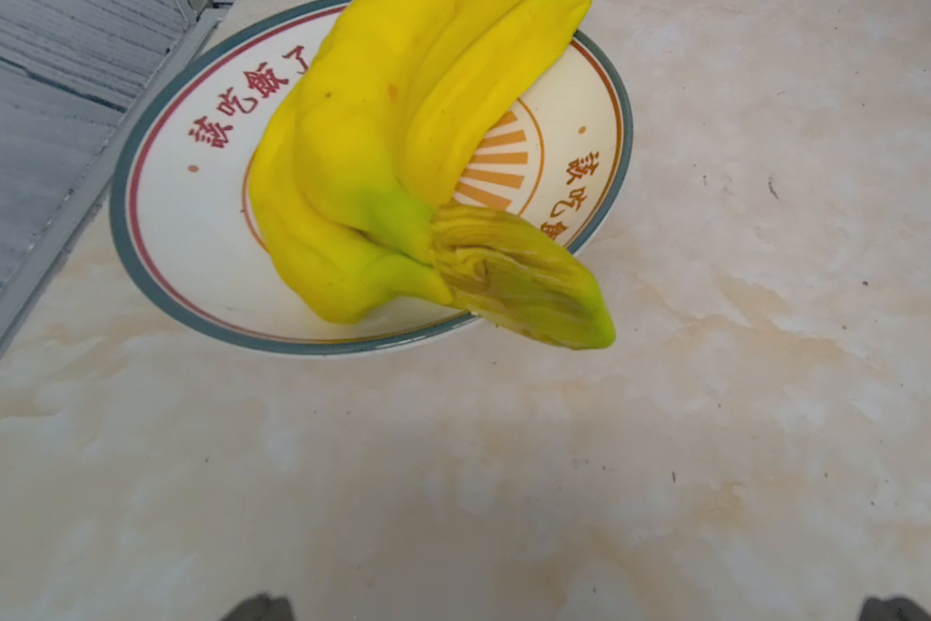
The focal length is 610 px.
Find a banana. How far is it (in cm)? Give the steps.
Pixel: (520, 45)
Opposite edges: (460, 54), (516, 97)
Size in the image = sqrt((516 - 460)^2 + (97 - 54)^2) = 71 px
Actual size ≈ 2.9 cm
Distance from the camera = focal length * actual size / size in the image = 610 * 2.9 / 71 = 24.9 cm
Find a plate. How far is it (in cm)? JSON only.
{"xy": [544, 171], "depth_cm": 24.7}
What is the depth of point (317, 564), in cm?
17.0
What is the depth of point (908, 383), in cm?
20.1
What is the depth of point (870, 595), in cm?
16.5
